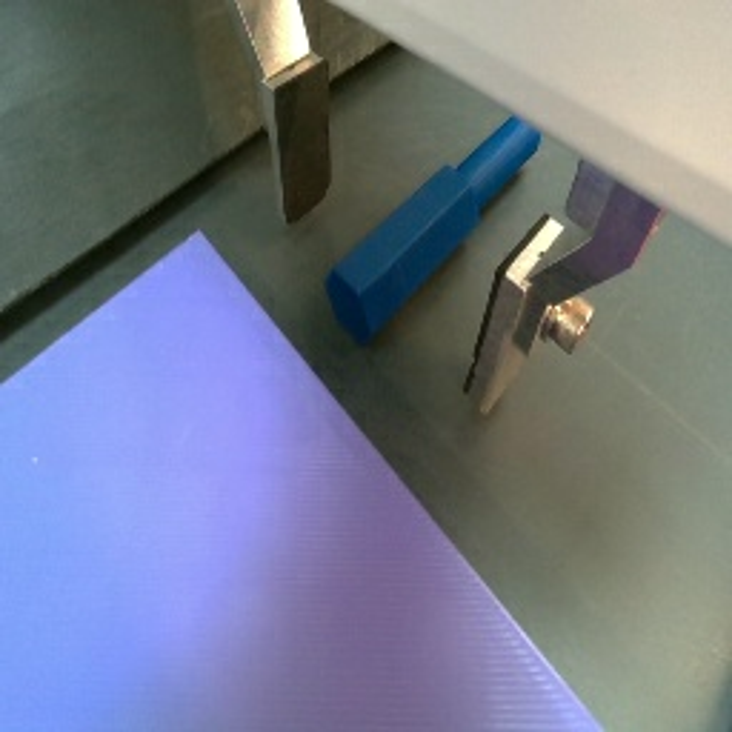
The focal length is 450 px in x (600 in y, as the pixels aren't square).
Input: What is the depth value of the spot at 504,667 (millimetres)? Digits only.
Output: 60
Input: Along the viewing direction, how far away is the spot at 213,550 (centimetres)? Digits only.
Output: 6.7
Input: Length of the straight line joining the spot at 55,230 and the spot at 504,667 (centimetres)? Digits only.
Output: 17.1
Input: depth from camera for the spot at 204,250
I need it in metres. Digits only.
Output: 0.093
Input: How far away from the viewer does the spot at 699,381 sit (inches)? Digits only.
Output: 5.6
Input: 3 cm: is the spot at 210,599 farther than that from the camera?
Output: yes
